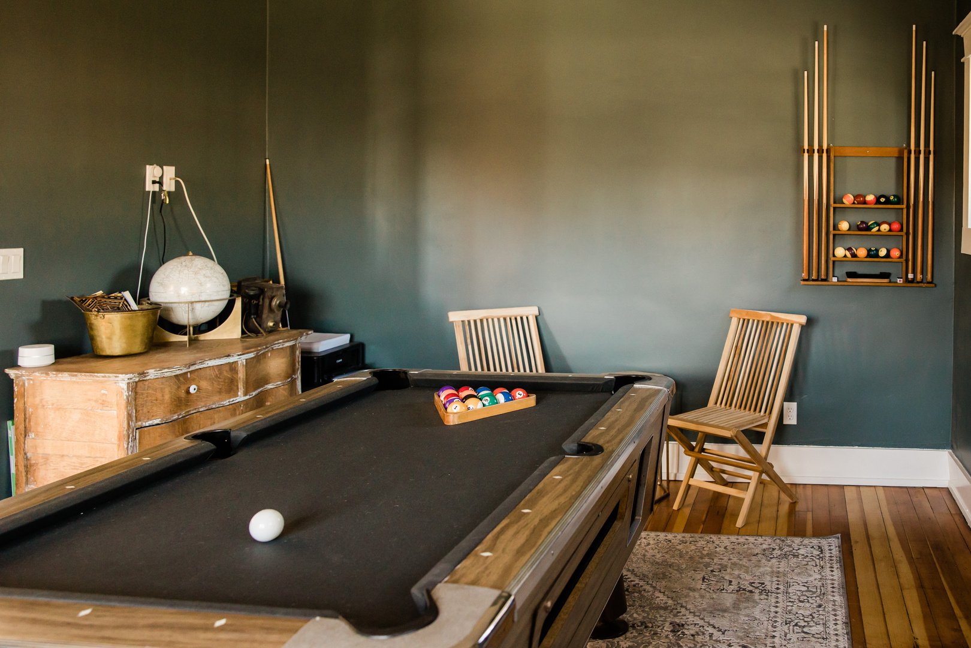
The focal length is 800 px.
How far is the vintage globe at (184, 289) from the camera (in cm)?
323.4
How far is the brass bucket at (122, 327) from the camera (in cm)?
291.4
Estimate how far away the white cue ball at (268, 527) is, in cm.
134.8
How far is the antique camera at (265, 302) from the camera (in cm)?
366.6
